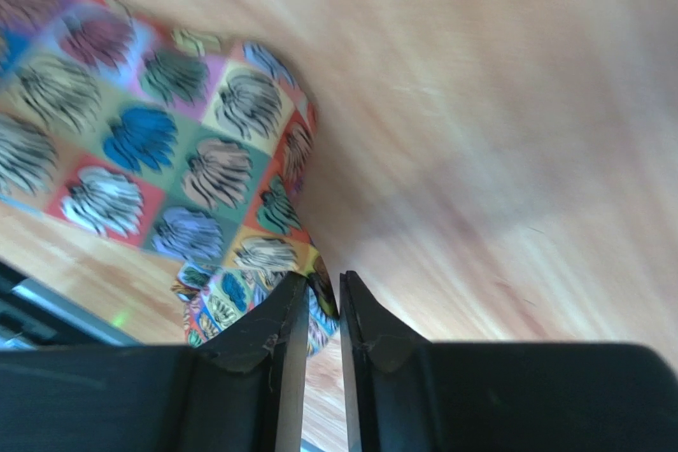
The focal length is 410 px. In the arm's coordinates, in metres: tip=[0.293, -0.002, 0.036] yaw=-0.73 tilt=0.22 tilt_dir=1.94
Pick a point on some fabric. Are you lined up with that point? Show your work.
Fabric: pixel (125, 121)
Going straight down, the gripper lands at: (323, 275)
Offset right in the picture: about -0.060 m
Offset up in the picture: about 0.055 m
Picture right, in the arm's axes = (cos(yaw), sin(yaw)) = (cos(-0.73), sin(-0.73)) = (0.745, -0.667)
Picture up, in the arm's axes = (-sin(yaw), cos(yaw)) = (0.667, 0.745)
Move = offset right * picture right + offset up * picture up = -0.060 * (0.745, -0.667) + 0.055 * (0.667, 0.745) = (-0.008, 0.081) m
Target = tip + move = (0.293, -0.002) + (-0.008, 0.081) = (0.285, 0.079) m
Distance to move = sqrt((-0.008)^2 + 0.081^2) = 0.081 m
Lined up (within 0.02 m)? 0.081 >= 0.02, so no
